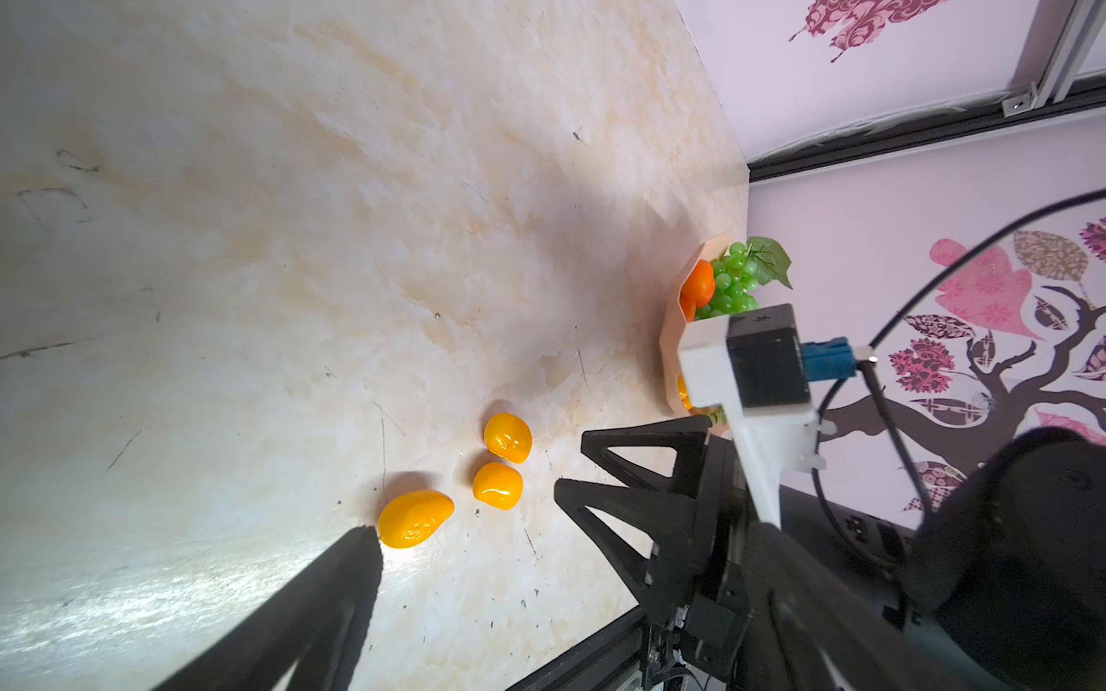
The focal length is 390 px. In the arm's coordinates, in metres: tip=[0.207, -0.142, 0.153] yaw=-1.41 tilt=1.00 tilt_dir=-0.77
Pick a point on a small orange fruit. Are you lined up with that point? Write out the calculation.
Small orange fruit: pixel (497, 485)
Spot straight below the gripper: (327, 457)
Error right in the picture ≈ 0.092 m
Error up in the picture ≈ -0.031 m
Picture right, in the arm's axes = (cos(yaw), sin(yaw)) = (cos(-1.41), sin(-1.41)) = (0.160, -0.987)
Picture up, in the arm's axes = (-sin(yaw), cos(yaw)) = (0.987, 0.160)
Move = error right × picture right + error up × picture up = 0.092 × (0.160, -0.987) + (-0.031) × (0.987, 0.160) = (-0.016, -0.096) m
Goal = tip + move = (0.207, -0.142) + (-0.016, -0.096) = (0.191, -0.238) m
Distance to move = √((-0.016)² + (-0.096)²) = 0.097 m
Lined up (within 0.02 m)? 0.097 ≥ 0.02, so no
